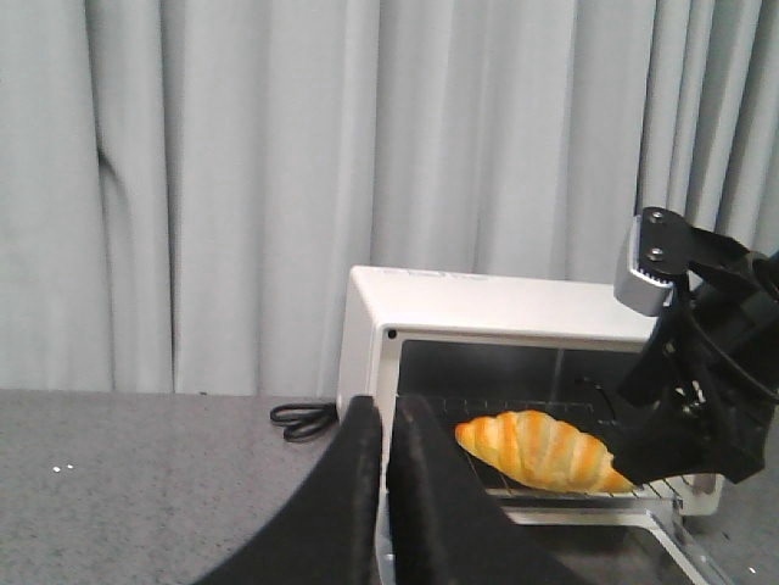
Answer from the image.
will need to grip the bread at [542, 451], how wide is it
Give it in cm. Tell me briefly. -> A grasp on the bread at [542, 451] requires a jaw opening of about 6.0 cm.
